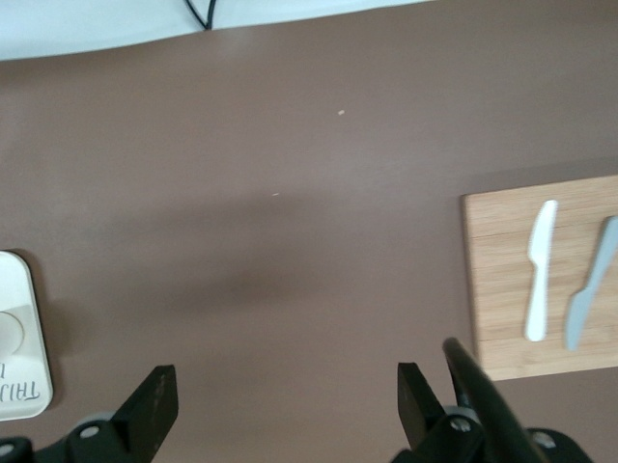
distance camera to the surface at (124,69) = 44.5cm.
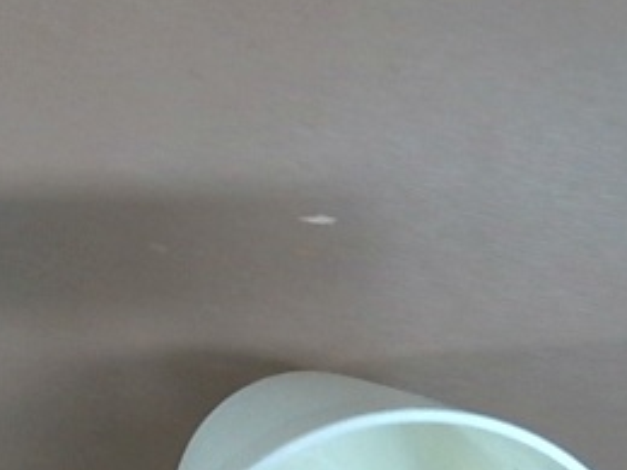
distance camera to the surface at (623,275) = 22.7cm.
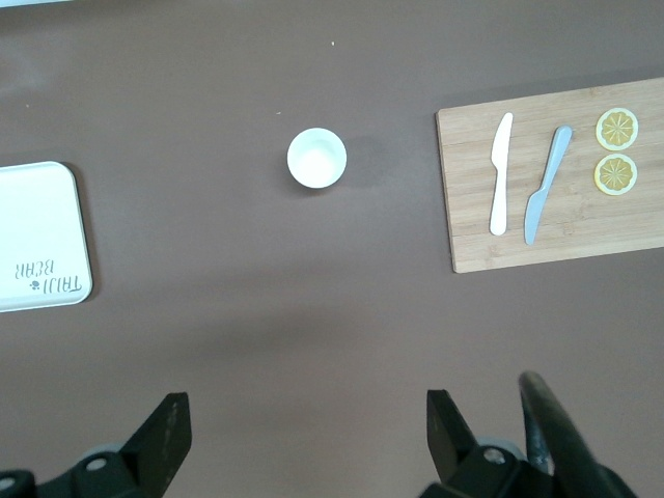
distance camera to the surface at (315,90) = 58.8cm.
